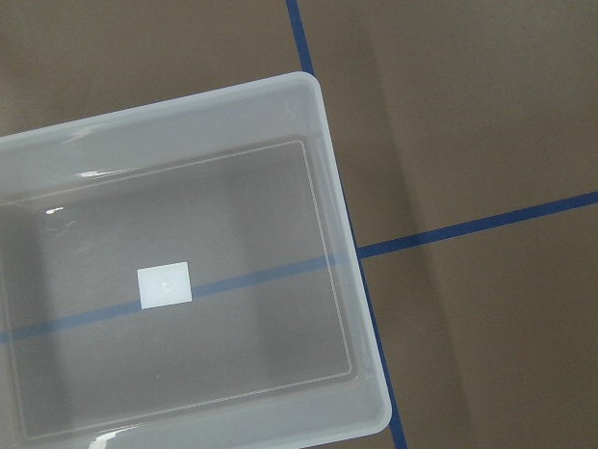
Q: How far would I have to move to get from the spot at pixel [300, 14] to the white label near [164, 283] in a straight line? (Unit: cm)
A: 27.6
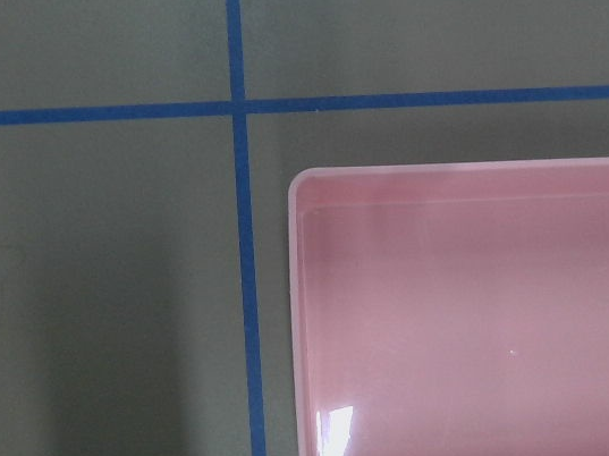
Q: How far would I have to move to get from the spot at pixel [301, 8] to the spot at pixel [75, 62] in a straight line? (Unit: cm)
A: 16.6
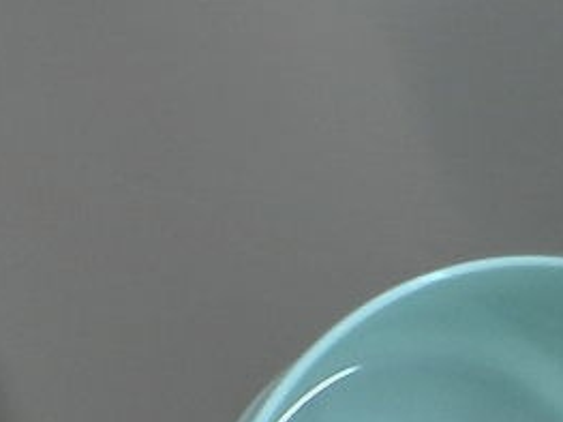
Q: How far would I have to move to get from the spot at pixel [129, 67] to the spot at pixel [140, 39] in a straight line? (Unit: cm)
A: 1.2
